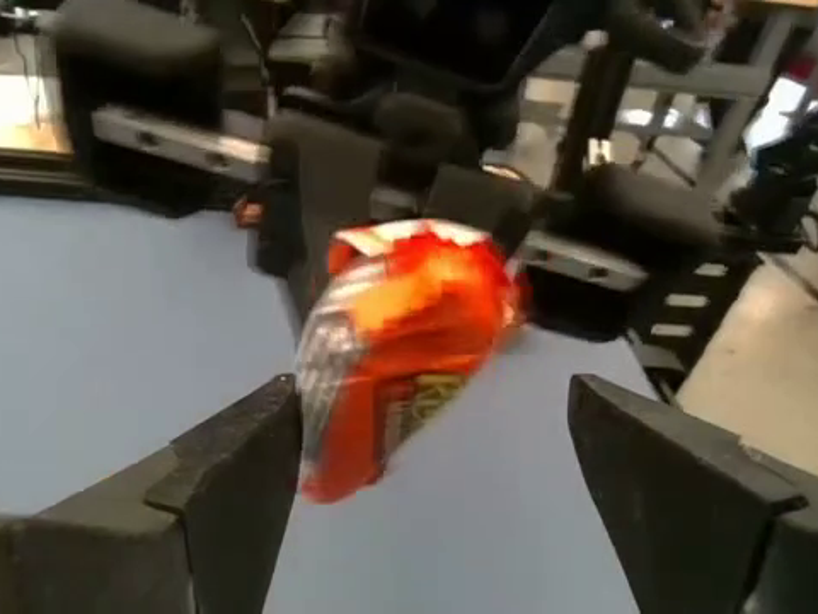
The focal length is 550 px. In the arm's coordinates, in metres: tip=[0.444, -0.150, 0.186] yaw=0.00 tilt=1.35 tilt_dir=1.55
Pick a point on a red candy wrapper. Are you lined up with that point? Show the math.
Red candy wrapper: pixel (414, 314)
Going straight down, the gripper lands at: (438, 408)
Offset right in the picture ≈ -0.009 m
Offset up in the picture ≈ -0.010 m, after correcting for the viewing angle (in raw pixels, the point is above the landing spot)
Picture right, in the arm's axes = (cos(yaw), sin(yaw)) = (cos(0.00), sin(0.00)) = (1.000, 0.000)
Picture up, in the arm's axes = (-sin(yaw), cos(yaw)) = (0.000, 1.000)
Move = offset right * picture right + offset up * picture up = -0.009 * (1.000, 0.000) + (-0.010) * (0.000, 1.000) = (-0.009, -0.010) m
New position = tip + move = (0.444, -0.150) + (-0.009, -0.010) = (0.435, -0.160) m
Length of the move = sqrt((-0.009)^2 + (-0.010)^2) = 0.013 m
Lined up (within 0.02 m)? 0.013 < 0.02, so yes
